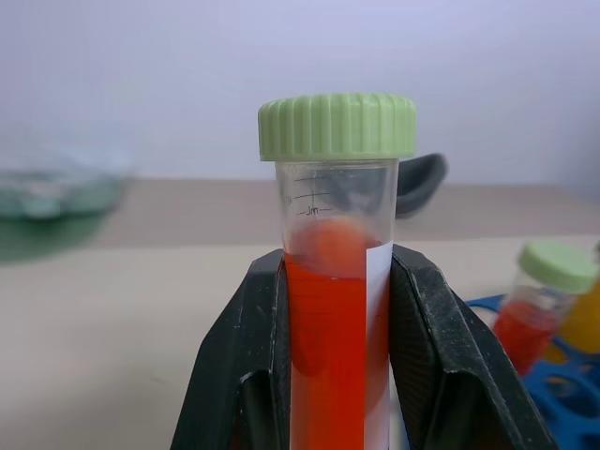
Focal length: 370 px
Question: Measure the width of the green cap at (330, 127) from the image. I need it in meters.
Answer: 0.012 meters.

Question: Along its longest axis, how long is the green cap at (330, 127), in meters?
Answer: 0.031 meters.

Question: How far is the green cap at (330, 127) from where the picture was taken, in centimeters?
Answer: 6.7 centimeters.

